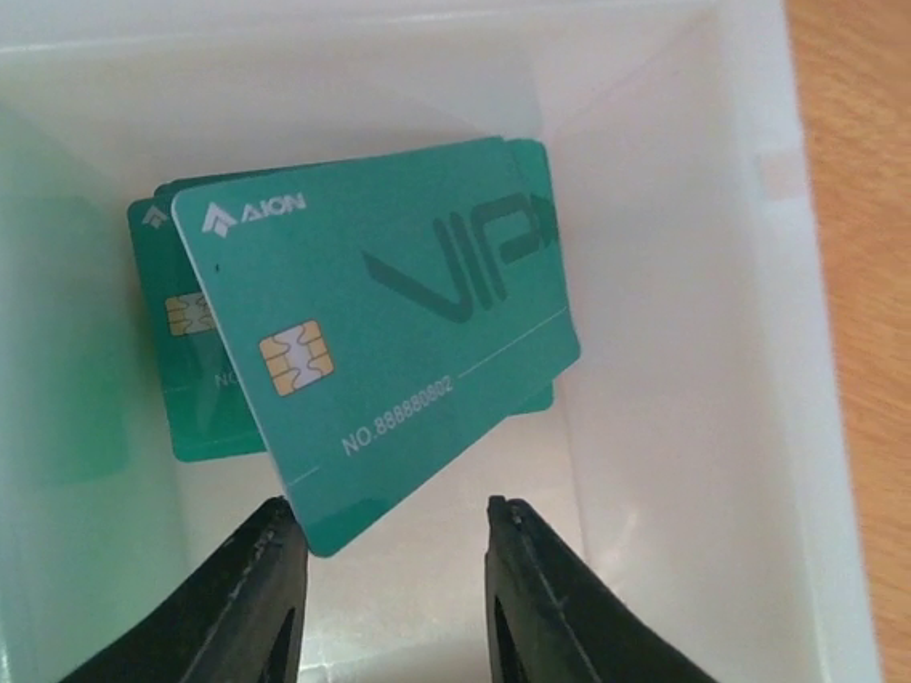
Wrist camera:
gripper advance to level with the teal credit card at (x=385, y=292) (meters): 0.025
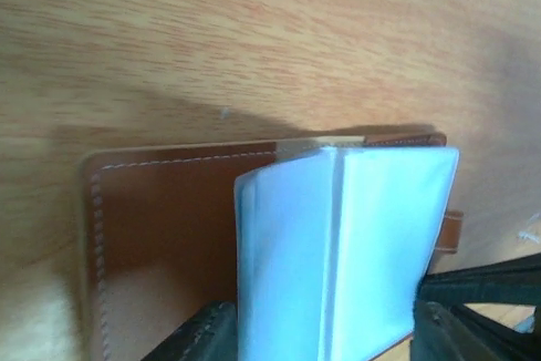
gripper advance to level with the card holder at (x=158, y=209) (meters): 0.031
